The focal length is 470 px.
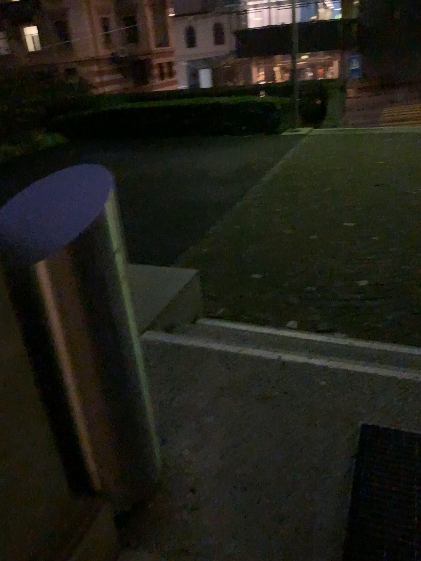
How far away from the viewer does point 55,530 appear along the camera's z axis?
3.84 feet

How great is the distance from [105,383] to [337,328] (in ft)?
6.91

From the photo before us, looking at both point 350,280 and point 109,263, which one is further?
point 350,280

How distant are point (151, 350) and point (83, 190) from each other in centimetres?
127

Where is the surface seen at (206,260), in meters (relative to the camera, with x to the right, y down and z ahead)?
(-0.03, -0.13, 4.30)

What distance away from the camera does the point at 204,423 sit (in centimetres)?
184

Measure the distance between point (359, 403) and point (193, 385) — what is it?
70 centimetres

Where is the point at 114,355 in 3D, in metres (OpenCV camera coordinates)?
(-0.26, 0.22, 1.28)

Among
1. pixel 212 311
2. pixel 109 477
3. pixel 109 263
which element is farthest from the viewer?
pixel 212 311

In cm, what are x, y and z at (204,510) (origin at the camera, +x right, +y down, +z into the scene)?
(-2, 75, 148)

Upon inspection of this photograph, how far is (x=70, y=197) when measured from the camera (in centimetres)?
123

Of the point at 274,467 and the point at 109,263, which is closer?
the point at 109,263

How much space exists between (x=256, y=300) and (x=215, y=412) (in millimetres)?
1712

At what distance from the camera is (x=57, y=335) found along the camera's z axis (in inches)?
45.2

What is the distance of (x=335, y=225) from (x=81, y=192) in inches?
157

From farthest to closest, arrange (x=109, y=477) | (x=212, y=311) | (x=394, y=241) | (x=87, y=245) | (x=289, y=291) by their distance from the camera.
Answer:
(x=394, y=241)
(x=289, y=291)
(x=212, y=311)
(x=109, y=477)
(x=87, y=245)

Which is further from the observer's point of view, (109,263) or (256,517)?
(256,517)

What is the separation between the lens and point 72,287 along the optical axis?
112 cm

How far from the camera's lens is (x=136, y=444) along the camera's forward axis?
1.44m

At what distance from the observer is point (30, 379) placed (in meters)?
1.09

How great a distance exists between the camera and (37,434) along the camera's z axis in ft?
3.60

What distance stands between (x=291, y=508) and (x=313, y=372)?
702 mm

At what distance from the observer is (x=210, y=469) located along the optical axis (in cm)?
163
